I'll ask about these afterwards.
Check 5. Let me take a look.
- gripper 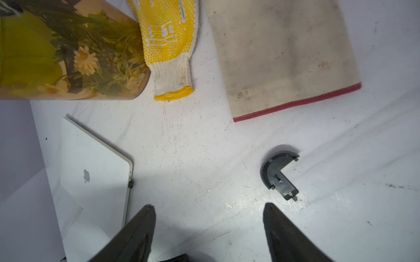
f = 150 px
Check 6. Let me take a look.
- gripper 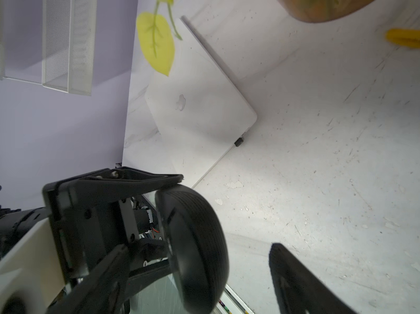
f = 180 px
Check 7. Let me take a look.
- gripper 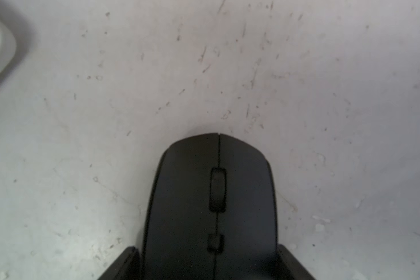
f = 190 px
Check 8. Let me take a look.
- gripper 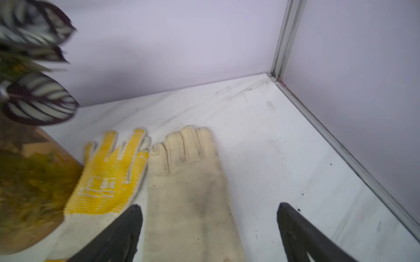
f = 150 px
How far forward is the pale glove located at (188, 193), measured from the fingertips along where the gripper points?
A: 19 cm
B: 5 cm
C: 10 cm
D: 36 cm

C

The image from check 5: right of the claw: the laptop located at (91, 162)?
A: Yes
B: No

B

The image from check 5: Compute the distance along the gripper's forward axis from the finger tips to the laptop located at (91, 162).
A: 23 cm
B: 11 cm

A

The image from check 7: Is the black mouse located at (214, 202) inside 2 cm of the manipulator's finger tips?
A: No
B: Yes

A

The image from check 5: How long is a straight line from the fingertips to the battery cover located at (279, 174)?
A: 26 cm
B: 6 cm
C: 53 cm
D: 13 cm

D

